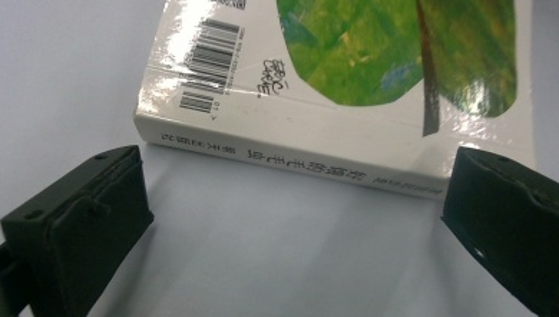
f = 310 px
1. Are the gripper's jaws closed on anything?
No, the jaws are apart and not closed on anything.
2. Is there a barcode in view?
Yes, there is a barcode in view.
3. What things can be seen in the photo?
A book with a green leaf-like picture and a barcode, a pale surface, and two dark gripper jaws can be seen.
4. How far from the camera would you say the book at (331, 82) is? Tell me briefly.
8.9 centimetres or so.
